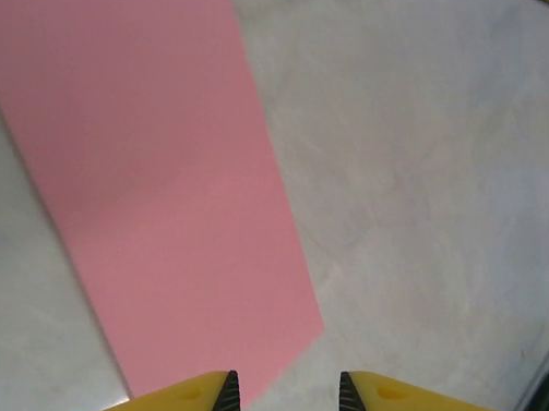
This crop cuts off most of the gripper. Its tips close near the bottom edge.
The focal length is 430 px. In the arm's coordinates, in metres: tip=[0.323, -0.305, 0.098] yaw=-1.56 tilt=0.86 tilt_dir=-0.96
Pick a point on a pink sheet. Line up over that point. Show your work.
Pink sheet: pixel (115, 68)
Spot straight below the gripper: (133, 330)
Offset right in the image ≈ -0.007 m
Offset up in the image ≈ 0.089 m
Image right, in the arm's axes = (cos(yaw), sin(yaw)) = (cos(-1.56), sin(-1.56)) = (0.011, -1.000)
Image up, in the arm's axes = (-sin(yaw), cos(yaw)) = (1.000, 0.011)
Move = offset right · image right + offset up · image up = -0.007 · (0.011, -1.000) + 0.089 · (1.000, 0.011) = (0.089, 0.008) m
Target = tip + move = (0.323, -0.305) + (0.089, 0.008) = (0.412, -0.297) m
Length of the move = √(0.089² + 0.008²) = 0.089 m
Already lined up (within 0.02 m)? 0.089 ≥ 0.02, so no
